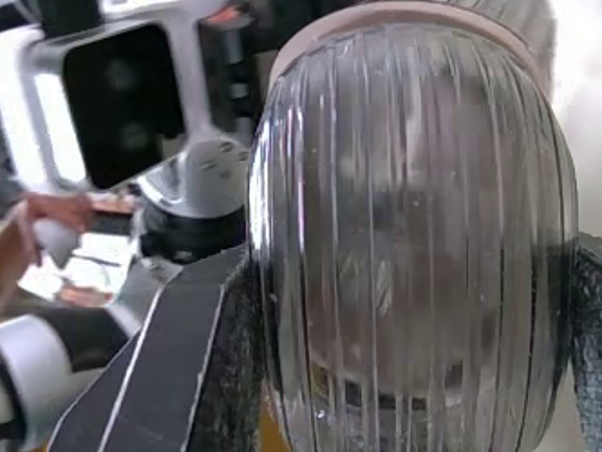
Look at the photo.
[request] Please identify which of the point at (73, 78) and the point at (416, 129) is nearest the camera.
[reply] the point at (416, 129)
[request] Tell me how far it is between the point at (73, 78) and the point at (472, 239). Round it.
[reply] about 12 centimetres
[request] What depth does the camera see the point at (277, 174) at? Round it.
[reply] about 9 centimetres
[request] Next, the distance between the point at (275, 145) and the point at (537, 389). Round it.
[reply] about 5 centimetres
